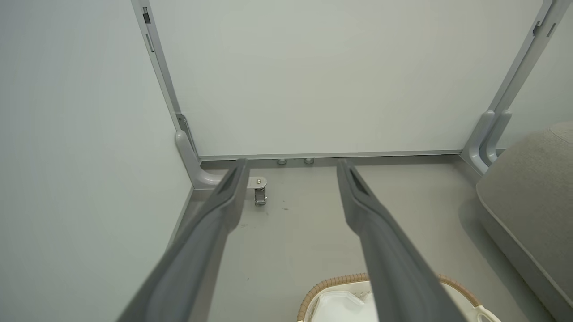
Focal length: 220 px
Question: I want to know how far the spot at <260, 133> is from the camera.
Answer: The spot at <260, 133> sits about 683 mm away.

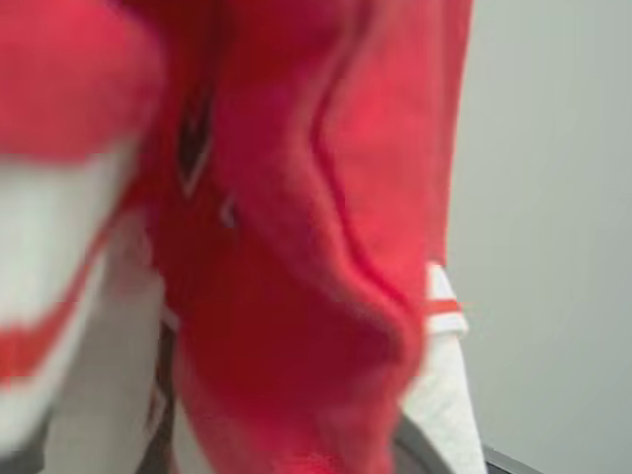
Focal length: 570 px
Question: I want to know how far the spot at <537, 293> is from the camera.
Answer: The spot at <537, 293> sits about 627 mm away.

